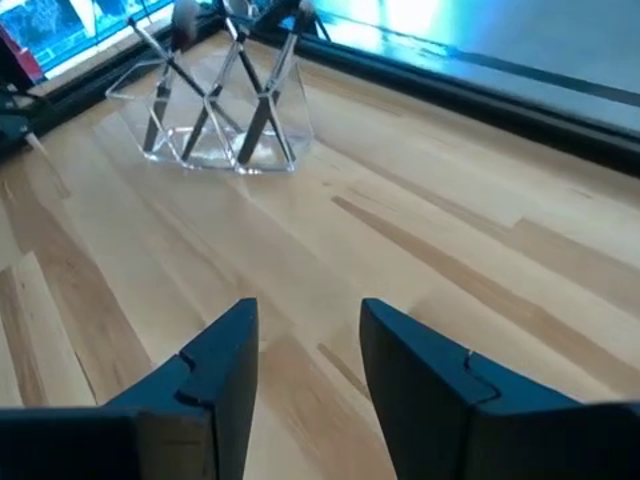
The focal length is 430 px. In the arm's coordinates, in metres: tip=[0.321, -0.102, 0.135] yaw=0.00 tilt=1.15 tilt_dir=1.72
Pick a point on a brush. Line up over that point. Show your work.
Brush: pixel (259, 118)
Where the gripper would land: (390, 476)
Gap right in the picture ≈ -0.056 m
Gap up in the picture ≈ 0.270 m
Picture right, in the arm's axes = (cos(yaw), sin(yaw)) = (cos(0.00), sin(0.00)) = (1.000, 0.000)
Picture up, in the arm's axes = (-sin(yaw), cos(yaw)) = (0.000, 1.000)
Move = gap right * picture right + gap up * picture up = -0.056 * (1.000, 0.000) + 0.270 * (0.000, 1.000) = (-0.056, 0.270) m
Goal = tip + move = (0.321, -0.102) + (-0.056, 0.270) = (0.265, 0.168) m
Length of the move = sqrt((-0.056)^2 + 0.270^2) = 0.276 m
Lined up before the move (within 0.02 m)? 0.276 >= 0.02, so no
